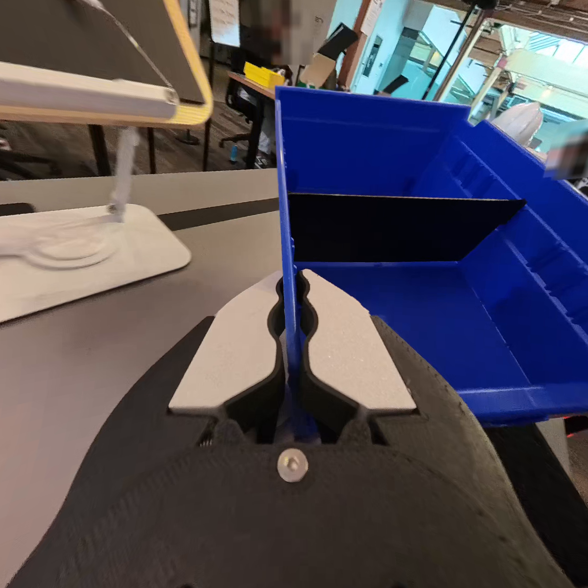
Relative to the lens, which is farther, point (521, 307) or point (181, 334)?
point (181, 334)

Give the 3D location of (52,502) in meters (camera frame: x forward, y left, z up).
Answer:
(0.155, 0.152, -0.131)

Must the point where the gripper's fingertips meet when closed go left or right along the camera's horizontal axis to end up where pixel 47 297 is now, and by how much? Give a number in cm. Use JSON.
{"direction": "left", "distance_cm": 24.2}

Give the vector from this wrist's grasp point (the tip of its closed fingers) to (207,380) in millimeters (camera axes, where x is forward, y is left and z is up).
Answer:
(-73, 25, -35)

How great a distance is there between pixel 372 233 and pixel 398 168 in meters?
0.15

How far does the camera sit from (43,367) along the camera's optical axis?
0.20 m

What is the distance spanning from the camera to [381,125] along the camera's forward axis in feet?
0.89

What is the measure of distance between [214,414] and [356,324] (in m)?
0.05

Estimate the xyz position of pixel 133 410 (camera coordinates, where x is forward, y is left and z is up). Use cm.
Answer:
(6.2, 4.1, -3.0)

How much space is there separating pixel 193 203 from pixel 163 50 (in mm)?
221

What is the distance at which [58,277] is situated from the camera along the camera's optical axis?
0.854 ft

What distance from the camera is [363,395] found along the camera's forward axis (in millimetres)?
66

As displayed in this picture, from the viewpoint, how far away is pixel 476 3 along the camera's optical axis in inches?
95.57

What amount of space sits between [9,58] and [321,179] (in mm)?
268

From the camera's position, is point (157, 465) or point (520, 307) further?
point (520, 307)

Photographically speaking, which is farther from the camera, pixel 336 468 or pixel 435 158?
pixel 435 158

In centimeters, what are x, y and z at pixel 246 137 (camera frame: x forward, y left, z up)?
(292.4, 56.8, 186.1)

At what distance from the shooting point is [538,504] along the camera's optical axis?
227 millimetres

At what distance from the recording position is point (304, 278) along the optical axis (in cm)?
11.6

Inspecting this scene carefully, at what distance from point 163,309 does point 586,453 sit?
1.86 m

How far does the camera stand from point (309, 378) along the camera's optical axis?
0.07m

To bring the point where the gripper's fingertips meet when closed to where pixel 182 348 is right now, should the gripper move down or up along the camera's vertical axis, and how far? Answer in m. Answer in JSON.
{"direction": "down", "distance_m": 0.028}

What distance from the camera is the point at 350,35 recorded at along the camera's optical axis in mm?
1950

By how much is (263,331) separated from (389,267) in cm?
19.9

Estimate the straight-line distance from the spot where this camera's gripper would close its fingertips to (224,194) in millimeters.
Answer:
437

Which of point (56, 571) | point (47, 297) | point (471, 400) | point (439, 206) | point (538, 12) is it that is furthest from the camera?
point (538, 12)

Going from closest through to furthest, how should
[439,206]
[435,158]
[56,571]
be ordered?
[56,571], [439,206], [435,158]
